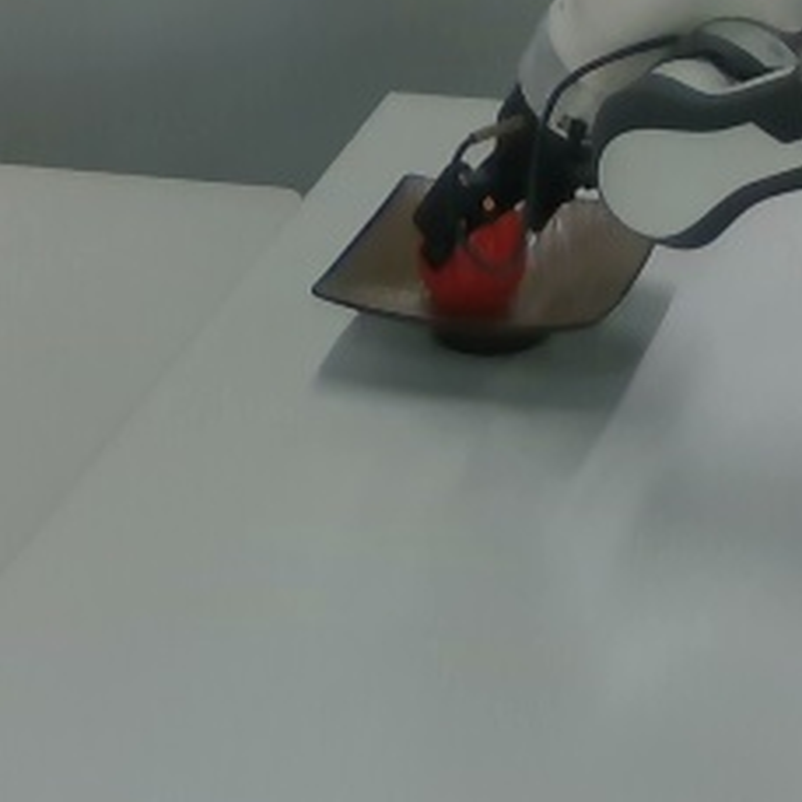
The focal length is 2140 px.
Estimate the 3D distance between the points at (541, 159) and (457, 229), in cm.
8.9
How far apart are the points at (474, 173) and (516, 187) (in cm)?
3.9
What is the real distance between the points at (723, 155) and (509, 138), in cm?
24.3
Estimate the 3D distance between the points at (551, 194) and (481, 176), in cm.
11.6
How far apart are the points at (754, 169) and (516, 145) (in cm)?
24.9
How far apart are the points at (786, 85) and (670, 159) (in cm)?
8.0
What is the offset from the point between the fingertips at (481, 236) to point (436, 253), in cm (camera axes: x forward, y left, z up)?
-3.6, 3.5, -1.9
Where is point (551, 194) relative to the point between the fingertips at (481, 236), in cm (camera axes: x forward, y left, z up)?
-1.2, -4.8, 2.7
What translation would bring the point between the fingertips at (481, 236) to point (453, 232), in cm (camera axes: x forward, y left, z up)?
-6.7, 2.6, -1.1
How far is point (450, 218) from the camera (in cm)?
142.6
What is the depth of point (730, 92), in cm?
117.9
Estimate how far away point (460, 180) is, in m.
1.407
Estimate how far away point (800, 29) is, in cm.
123.6
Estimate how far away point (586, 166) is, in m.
1.396
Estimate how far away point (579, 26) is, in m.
1.294
